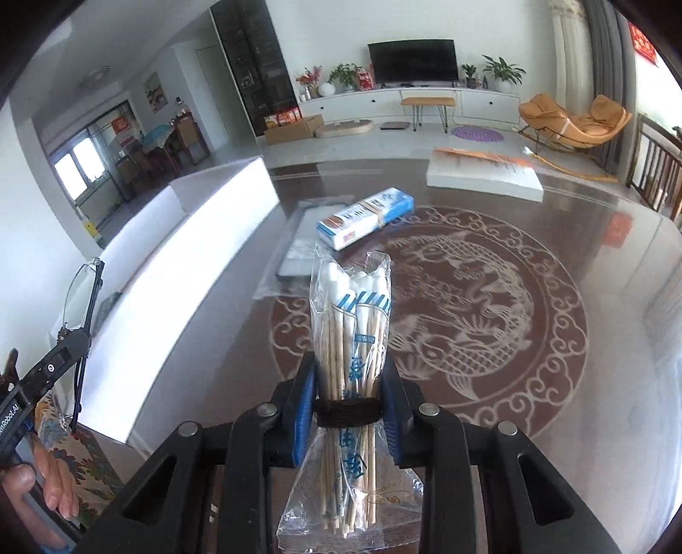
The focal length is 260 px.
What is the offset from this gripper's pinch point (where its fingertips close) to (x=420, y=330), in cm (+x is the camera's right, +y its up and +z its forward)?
(7.2, 0.1, 11.4)

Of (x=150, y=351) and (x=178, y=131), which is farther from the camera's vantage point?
(x=178, y=131)

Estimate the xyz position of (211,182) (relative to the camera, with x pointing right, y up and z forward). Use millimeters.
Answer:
(-277, 231, 463)

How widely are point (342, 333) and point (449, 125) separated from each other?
8.920 feet

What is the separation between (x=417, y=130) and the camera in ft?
6.690

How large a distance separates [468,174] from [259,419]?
1.484ft

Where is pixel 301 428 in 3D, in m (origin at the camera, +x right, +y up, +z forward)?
(-0.013, -0.042, 0.074)

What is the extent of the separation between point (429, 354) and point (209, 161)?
4059 millimetres

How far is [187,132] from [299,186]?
4.083m

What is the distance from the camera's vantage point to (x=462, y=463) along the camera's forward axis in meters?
0.053

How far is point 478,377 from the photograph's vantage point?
0.201 m

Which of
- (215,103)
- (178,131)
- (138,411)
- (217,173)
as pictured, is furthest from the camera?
(215,103)

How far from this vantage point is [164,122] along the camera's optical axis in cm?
314.7

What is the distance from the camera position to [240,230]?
39.8cm

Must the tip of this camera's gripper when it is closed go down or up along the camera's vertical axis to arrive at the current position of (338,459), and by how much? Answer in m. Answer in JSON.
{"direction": "down", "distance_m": 0.033}

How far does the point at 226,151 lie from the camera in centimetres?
323.4

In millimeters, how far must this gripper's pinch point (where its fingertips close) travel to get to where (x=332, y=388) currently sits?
27

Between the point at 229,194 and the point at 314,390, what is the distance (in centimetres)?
35.7

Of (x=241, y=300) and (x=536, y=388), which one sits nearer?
(x=536, y=388)

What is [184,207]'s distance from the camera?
55.3 centimetres

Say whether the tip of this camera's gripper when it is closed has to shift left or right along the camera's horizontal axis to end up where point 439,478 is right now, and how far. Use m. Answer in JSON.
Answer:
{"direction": "right", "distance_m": 0.022}

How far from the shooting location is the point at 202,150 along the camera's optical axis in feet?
11.025

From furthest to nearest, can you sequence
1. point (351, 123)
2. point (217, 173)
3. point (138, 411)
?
point (351, 123) → point (217, 173) → point (138, 411)

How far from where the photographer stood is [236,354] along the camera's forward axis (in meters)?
0.266

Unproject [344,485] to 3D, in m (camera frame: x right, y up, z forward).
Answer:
(0.000, -0.082, 0.091)

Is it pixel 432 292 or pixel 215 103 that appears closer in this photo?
pixel 432 292

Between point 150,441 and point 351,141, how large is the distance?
2.445 m
